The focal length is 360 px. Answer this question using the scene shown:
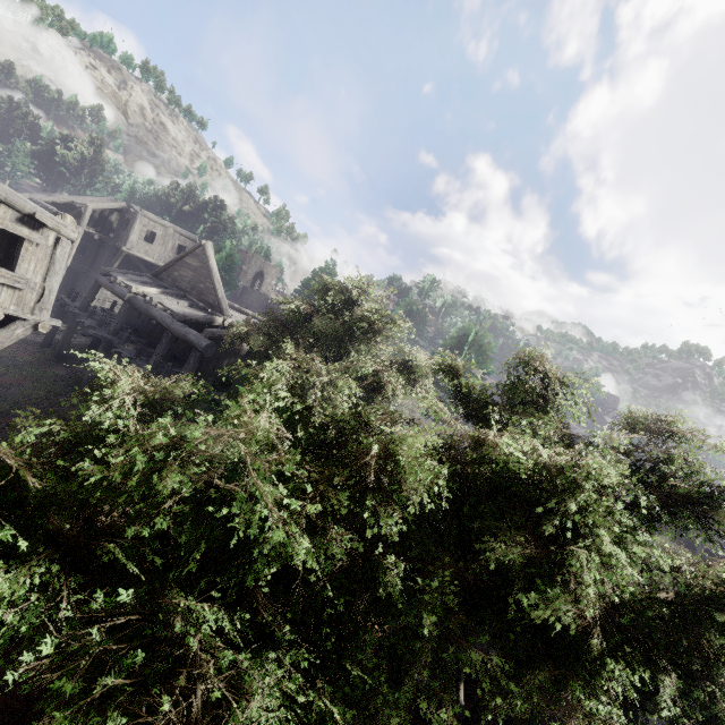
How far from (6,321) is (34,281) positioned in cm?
151

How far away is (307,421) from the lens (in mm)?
5719

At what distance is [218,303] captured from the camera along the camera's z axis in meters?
17.8

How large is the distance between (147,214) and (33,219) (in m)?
19.6

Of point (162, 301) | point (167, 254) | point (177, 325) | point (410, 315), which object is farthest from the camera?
point (410, 315)

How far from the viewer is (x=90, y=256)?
2852cm

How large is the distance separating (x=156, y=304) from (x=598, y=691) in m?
18.5

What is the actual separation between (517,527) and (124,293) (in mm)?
19655

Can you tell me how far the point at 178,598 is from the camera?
3.32m

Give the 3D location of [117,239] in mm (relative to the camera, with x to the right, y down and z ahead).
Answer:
(-18394, -9218, 27188)

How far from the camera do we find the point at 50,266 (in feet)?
32.9

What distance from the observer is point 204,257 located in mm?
19328

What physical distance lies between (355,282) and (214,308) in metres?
8.73

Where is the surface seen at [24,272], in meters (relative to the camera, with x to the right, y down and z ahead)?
(-9.04, -2.41, 9.70)

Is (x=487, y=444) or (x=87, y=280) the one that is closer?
(x=487, y=444)

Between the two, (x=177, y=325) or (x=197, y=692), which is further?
(x=177, y=325)

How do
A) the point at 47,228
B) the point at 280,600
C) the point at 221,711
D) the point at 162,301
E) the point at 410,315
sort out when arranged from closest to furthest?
the point at 221,711
the point at 280,600
the point at 47,228
the point at 162,301
the point at 410,315

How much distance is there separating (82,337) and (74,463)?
88.2 ft

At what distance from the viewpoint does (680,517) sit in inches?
237

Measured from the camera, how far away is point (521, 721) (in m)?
9.16

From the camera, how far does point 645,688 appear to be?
5.64 m

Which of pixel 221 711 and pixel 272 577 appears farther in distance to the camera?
pixel 272 577

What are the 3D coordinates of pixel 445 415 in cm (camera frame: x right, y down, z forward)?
(129, 82, 562)
